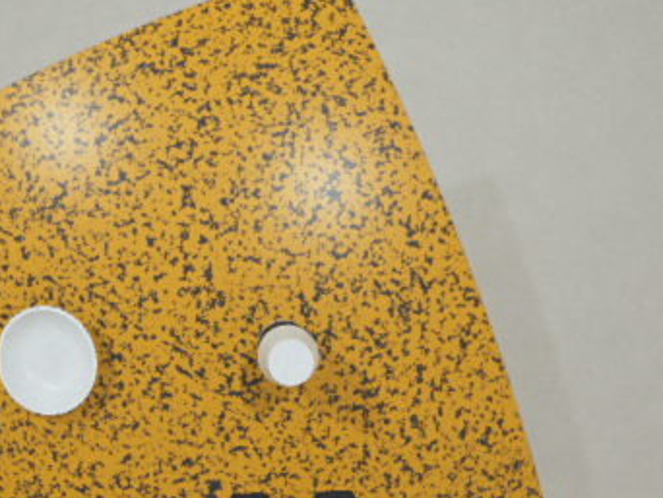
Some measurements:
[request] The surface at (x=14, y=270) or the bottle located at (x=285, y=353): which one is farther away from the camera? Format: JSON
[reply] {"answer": "surface at (x=14, y=270)"}
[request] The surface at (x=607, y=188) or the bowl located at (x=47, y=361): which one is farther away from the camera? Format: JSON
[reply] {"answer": "surface at (x=607, y=188)"}
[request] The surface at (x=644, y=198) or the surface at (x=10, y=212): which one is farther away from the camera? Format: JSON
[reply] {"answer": "surface at (x=644, y=198)"}
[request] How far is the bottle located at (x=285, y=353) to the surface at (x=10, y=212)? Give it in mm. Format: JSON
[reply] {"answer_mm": 292}
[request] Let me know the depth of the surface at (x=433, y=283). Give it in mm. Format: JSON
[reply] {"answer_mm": 500}
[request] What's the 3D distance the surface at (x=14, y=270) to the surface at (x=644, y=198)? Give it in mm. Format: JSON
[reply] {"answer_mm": 1457}
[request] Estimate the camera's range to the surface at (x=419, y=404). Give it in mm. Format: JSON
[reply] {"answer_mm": 492}
